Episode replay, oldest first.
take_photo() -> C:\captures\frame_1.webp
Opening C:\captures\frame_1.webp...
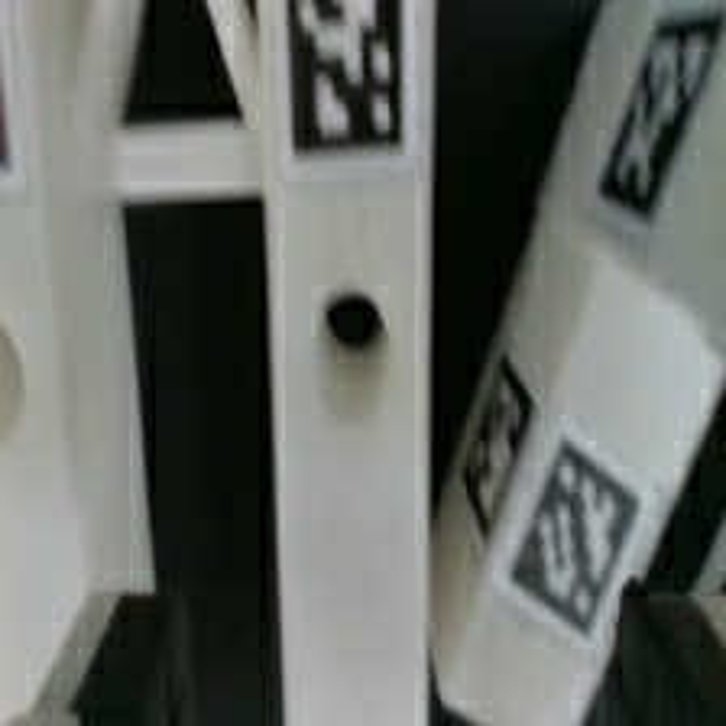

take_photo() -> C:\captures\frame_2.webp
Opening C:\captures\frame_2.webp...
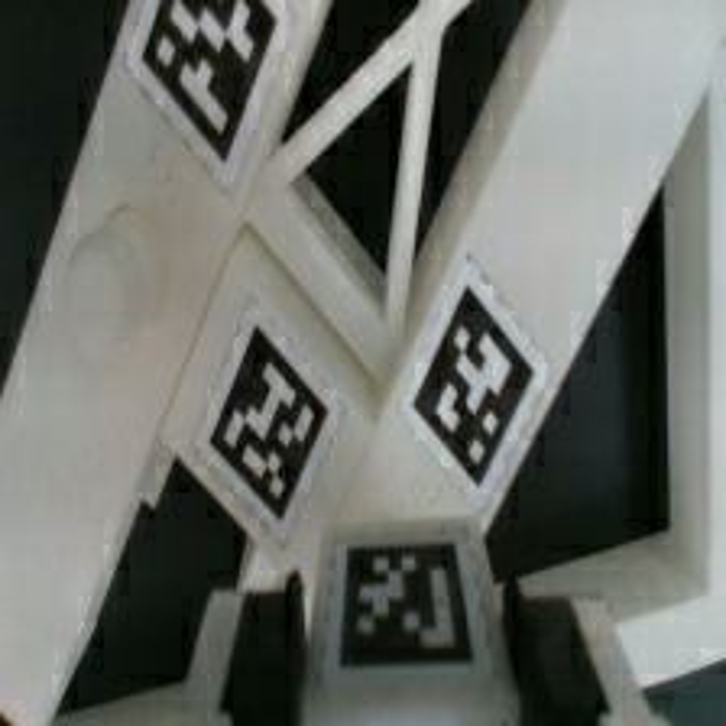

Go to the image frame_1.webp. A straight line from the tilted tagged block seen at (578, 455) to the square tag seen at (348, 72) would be 60 mm long.
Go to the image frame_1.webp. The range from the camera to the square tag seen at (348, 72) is 90 mm.
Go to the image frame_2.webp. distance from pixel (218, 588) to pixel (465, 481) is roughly 151 mm
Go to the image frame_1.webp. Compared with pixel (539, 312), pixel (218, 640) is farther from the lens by 30 mm.
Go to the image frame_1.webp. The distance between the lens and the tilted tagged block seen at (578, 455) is 101 mm.
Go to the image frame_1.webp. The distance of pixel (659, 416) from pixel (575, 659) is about 33 mm.
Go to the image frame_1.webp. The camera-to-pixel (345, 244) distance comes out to 95 mm.
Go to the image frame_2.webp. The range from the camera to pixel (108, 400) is 118 mm.
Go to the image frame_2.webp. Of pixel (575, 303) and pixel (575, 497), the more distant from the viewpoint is pixel (575, 497).
